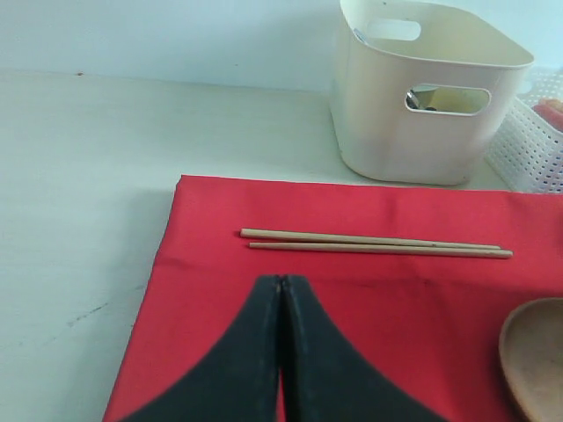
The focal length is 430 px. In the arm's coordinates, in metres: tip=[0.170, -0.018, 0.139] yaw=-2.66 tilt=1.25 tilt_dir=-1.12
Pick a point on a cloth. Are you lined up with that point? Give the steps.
Cloth: at (211, 289)
Spot straight below the gripper: below the picture
Gap right in the picture ≈ -0.039 m
Gap up in the picture ≈ 0.131 m
Picture right, in the arm's axes = (cos(yaw), sin(yaw)) = (cos(-2.66), sin(-2.66)) = (-0.886, -0.463)
Picture up, in the arm's axes = (-sin(yaw), cos(yaw)) = (0.463, -0.886)
Move = gap right × picture right + gap up × picture up = -0.039 × (-0.886, -0.463) + 0.131 × (0.463, -0.886) = (0.095, -0.098) m
Target = tip + move = (0.170, -0.018) + (0.095, -0.098) = (0.265, -0.116) m
Distance to move = √(0.095² + (-0.098)²) = 0.136 m
Lined up (within 0.02 m)? 0.136 ≥ 0.02, so no
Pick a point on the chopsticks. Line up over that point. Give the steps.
Chopsticks: at (370, 243)
Spot straight below the gripper: below the picture
Gap right in the picture ≈ 0.092 m
Gap up in the picture ≈ 0.194 m
Picture right, in the arm's axes = (cos(yaw), sin(yaw)) = (cos(-2.66), sin(-2.66)) = (-0.886, -0.463)
Picture up, in the arm's axes = (-sin(yaw), cos(yaw)) = (0.463, -0.886)
Move = gap right × picture right + gap up × picture up = 0.092 × (-0.886, -0.463) + 0.194 × (0.463, -0.886) = (0.008, -0.214) m
Target = tip + move = (0.170, -0.018) + (0.008, -0.214) = (0.178, -0.232) m
Distance to move = √(0.008² + (-0.214)²) = 0.214 m
Lined up before moving (within 0.02 m)? 0.214 ≥ 0.02, so no
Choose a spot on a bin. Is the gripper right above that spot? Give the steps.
Bin: at (413, 132)
Spot straight below the gripper: below the picture
Gap right in the picture ≈ 0.141 m
Gap up in the picture ≈ 0.302 m
Picture right, in the arm's axes = (cos(yaw), sin(yaw)) = (cos(-2.66), sin(-2.66)) = (-0.886, -0.463)
Picture up, in the arm's axes = (-sin(yaw), cos(yaw)) = (0.463, -0.886)
Move = gap right × picture right + gap up × picture up = 0.141 × (-0.886, -0.463) + 0.302 × (0.463, -0.886) = (0.015, -0.333) m
Target = tip + move = (0.170, -0.018) + (0.015, -0.333) = (0.185, -0.351) m
Distance to move = √(0.015² + (-0.333)²) = 0.333 m
Lined up (within 0.02 m)? 0.333 ≥ 0.02, so no
